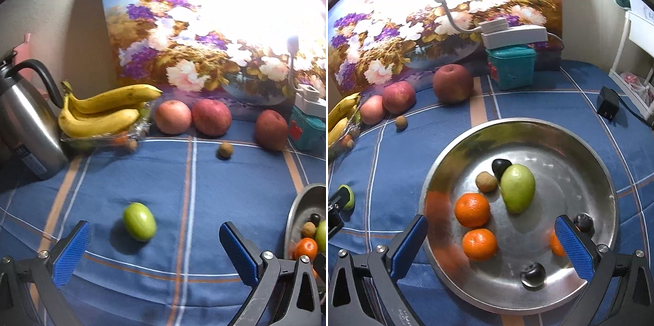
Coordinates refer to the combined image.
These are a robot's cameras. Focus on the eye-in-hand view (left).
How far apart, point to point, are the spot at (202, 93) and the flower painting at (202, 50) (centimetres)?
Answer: Roughly 9.7 centimetres.
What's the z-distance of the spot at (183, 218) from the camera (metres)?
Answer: Estimated at 0.195 metres.
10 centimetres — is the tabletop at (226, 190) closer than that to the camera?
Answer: No
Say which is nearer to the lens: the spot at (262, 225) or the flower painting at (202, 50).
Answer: That's the spot at (262, 225).
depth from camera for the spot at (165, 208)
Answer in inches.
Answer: Its depth is about 8.1 inches.
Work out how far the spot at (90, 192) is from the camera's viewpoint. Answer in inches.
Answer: It's about 9.3 inches away.
